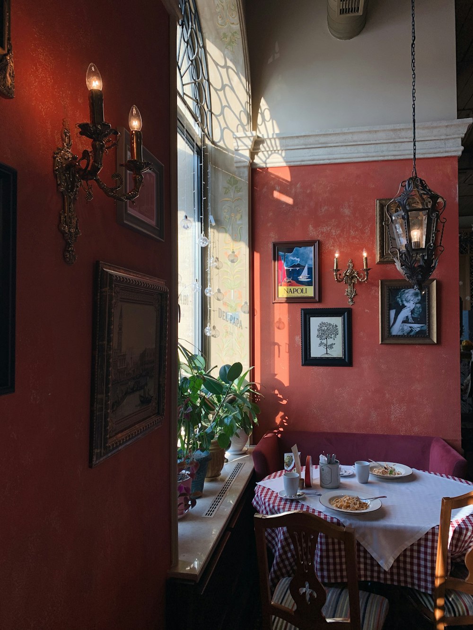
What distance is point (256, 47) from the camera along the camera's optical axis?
3.89 metres

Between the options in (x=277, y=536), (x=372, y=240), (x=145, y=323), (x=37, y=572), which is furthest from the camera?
(x=372, y=240)

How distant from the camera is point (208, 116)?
3.78 meters

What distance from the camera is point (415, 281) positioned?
8.29 ft

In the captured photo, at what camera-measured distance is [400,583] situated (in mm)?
2156

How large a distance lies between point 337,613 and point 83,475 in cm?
146

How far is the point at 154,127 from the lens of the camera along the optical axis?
1.79 meters

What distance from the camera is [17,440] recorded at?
0.98m

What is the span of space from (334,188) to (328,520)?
2.53 metres

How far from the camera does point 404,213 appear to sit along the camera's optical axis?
2455mm

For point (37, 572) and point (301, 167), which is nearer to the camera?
point (37, 572)

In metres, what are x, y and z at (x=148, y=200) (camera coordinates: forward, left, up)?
(1.68, 0.32, 0.42)

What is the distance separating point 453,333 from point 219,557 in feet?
8.00

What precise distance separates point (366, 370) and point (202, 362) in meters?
1.39

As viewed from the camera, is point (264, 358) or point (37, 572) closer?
point (37, 572)

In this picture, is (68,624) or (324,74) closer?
(68,624)

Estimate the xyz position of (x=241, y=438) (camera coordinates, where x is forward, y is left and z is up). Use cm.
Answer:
(358, -4, -96)

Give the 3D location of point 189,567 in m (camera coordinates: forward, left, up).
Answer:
(1.85, 0.19, -1.01)

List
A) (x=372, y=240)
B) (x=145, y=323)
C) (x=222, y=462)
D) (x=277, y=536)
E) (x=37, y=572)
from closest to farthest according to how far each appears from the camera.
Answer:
(x=37, y=572) < (x=145, y=323) < (x=277, y=536) < (x=222, y=462) < (x=372, y=240)

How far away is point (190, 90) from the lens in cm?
347

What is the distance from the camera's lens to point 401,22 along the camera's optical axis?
3639 mm

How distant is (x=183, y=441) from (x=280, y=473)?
73cm

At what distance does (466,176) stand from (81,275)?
299 inches
